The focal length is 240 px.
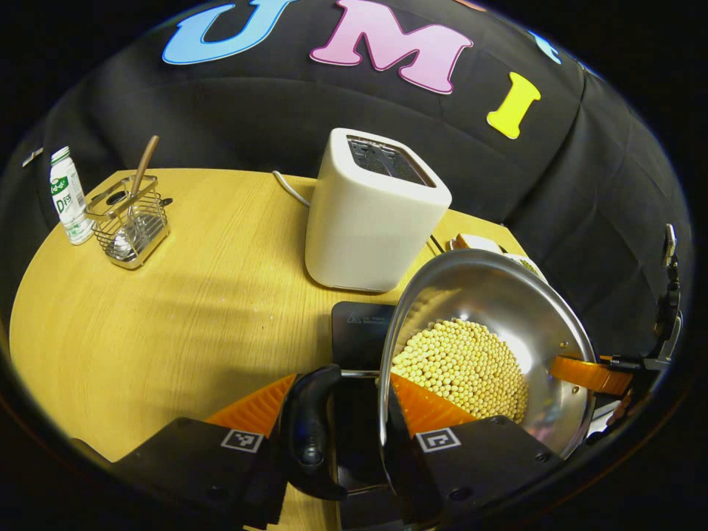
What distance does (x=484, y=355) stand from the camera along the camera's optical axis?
20.2cm

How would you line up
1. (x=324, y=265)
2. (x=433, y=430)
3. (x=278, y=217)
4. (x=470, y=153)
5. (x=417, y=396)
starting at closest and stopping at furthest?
1. (x=433, y=430)
2. (x=417, y=396)
3. (x=324, y=265)
4. (x=278, y=217)
5. (x=470, y=153)

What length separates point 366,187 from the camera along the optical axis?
18.1 centimetres

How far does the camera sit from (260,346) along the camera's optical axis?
217 mm

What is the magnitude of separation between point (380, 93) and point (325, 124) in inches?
6.50

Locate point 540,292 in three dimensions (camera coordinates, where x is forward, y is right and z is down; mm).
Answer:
(210, 216, 33)

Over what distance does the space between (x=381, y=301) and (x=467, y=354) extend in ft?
0.459

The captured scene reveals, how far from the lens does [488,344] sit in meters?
0.213

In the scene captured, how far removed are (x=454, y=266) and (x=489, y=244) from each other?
260mm

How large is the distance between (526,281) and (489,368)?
113mm

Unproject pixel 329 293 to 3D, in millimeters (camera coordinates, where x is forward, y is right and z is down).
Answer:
(294, -31, 39)

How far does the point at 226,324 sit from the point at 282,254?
0.451 ft

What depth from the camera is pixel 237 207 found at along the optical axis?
1.199ft

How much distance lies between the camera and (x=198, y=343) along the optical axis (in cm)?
19.3

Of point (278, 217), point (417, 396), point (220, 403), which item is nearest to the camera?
point (417, 396)

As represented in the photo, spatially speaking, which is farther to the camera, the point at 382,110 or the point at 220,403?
the point at 382,110

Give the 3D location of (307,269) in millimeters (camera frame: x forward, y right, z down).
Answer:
(282, -55, 5)

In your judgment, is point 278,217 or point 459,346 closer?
point 459,346

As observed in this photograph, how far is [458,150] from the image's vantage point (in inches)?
22.14

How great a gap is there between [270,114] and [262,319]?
1.708ft

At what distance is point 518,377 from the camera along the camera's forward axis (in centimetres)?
19.4

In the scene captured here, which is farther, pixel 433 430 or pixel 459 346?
pixel 459 346

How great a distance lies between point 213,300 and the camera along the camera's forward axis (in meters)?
0.235
